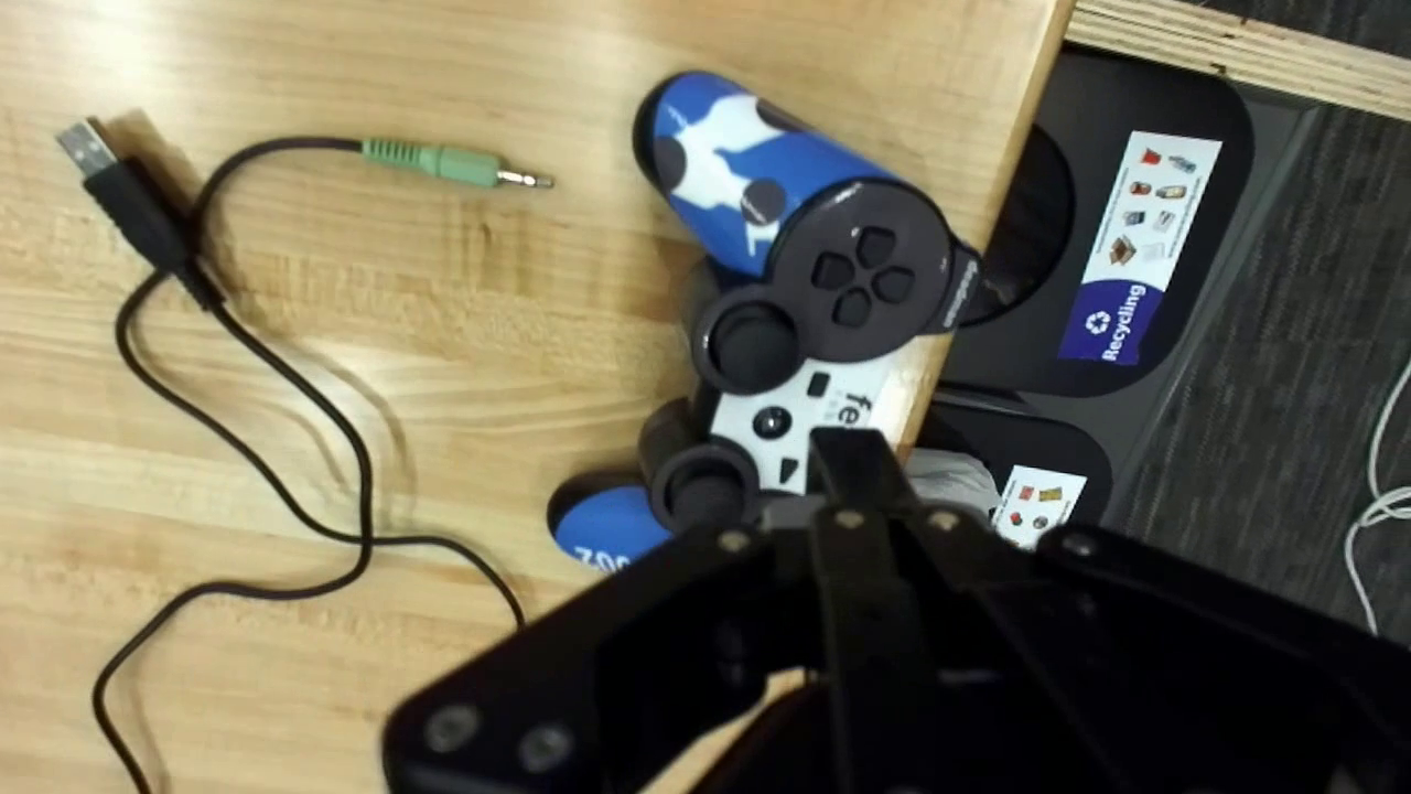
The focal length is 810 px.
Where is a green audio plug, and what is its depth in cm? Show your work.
Pixel: (441, 163)
Edges: (358, 147), (553, 182)
Apparent span = √((553 - 358)² + (182 - 147)²) = 198 px
Physical span ≈ 5.2 cm
Distance = focal length · physical span / apparent span = 810 · 5.2 / 198 = 21.3 cm
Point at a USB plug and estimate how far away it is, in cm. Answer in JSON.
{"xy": [137, 210], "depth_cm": 22.1}
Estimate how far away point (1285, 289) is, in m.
1.305
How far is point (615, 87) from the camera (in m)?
0.219
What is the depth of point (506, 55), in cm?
21.5
